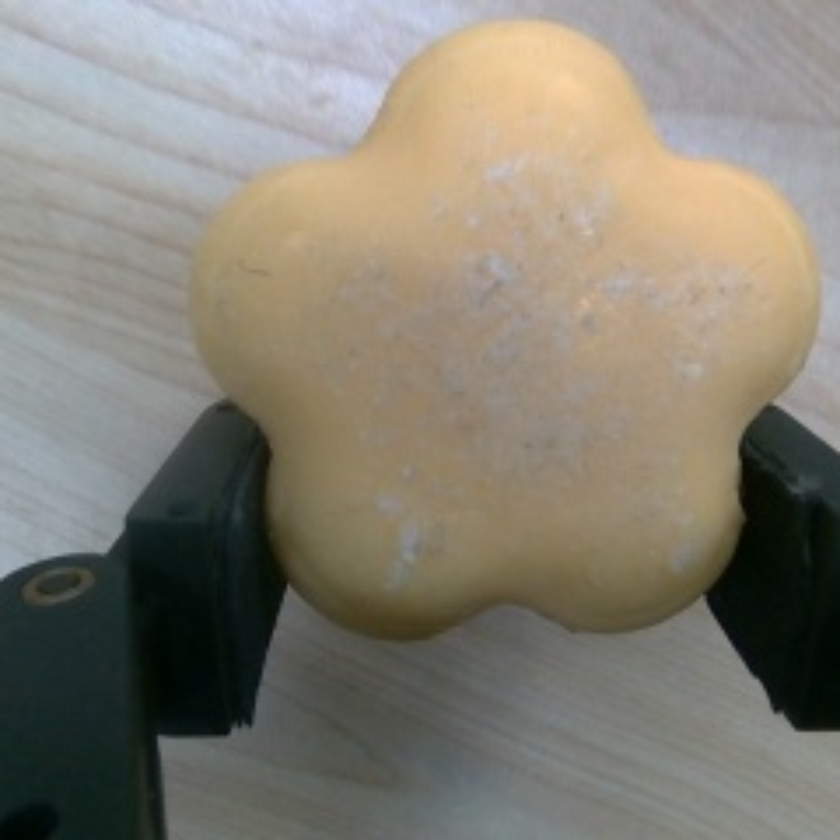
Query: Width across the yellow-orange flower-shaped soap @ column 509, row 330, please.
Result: 5.6 centimeters
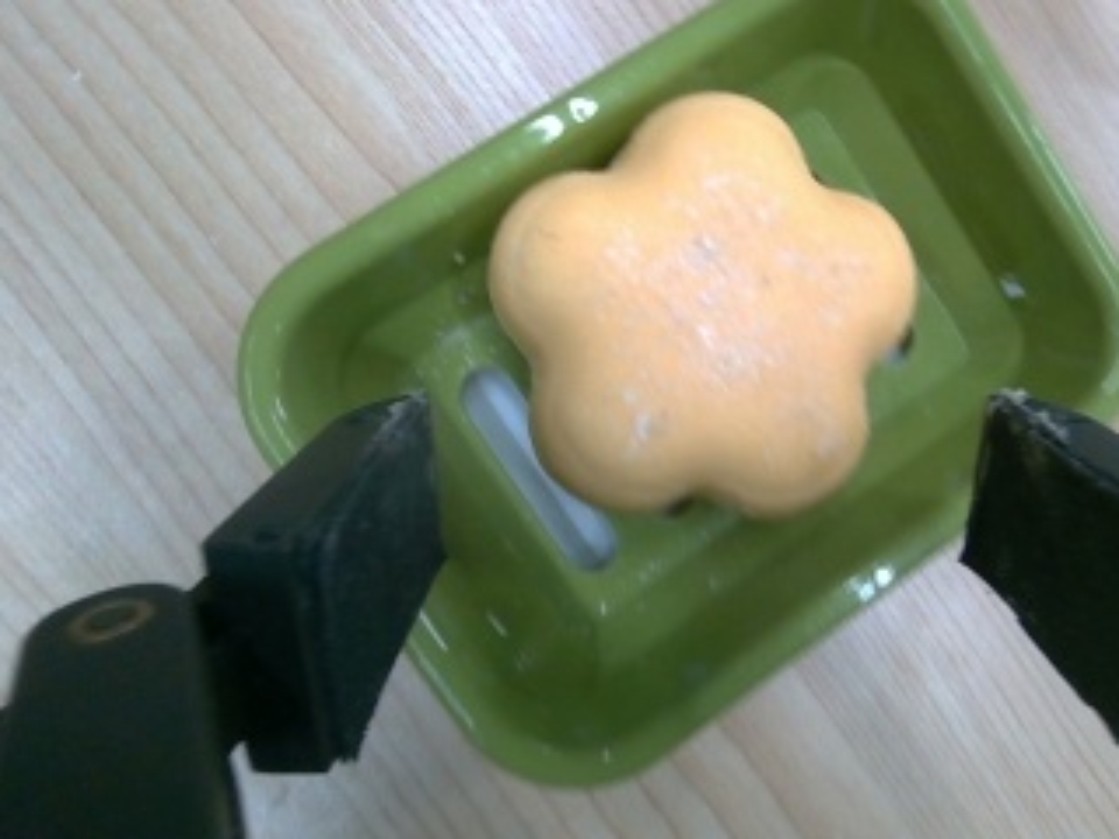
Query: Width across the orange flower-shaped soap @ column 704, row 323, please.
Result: 5.7 centimeters
